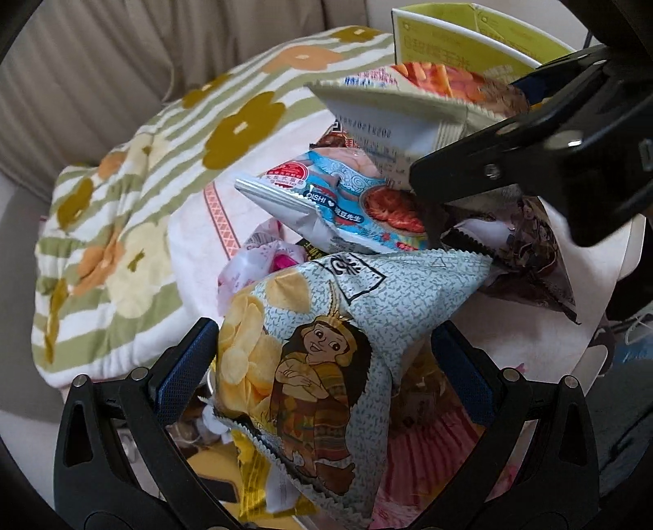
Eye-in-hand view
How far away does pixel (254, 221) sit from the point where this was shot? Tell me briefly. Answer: 0.259 metres from the camera.
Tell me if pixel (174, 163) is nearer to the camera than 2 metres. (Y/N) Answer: Y
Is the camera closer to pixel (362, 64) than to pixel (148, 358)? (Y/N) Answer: N
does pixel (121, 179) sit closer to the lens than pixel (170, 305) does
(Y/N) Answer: N
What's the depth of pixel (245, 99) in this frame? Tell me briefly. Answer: 0.689 metres or so.
